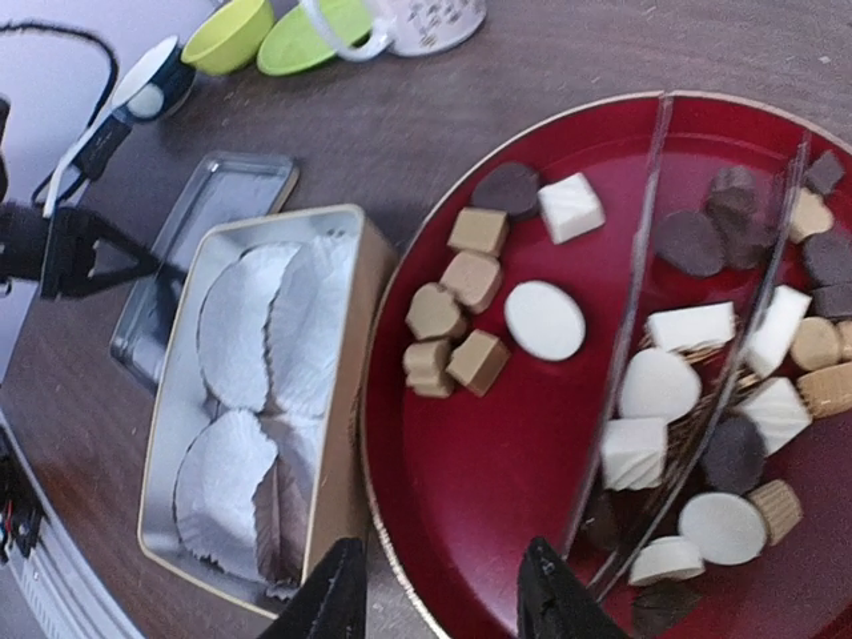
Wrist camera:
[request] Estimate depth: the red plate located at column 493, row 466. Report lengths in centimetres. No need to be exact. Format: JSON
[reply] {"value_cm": 19}
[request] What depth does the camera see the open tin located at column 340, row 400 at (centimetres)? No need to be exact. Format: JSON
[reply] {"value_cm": 19}
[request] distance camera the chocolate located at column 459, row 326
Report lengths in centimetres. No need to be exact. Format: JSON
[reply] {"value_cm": 21}
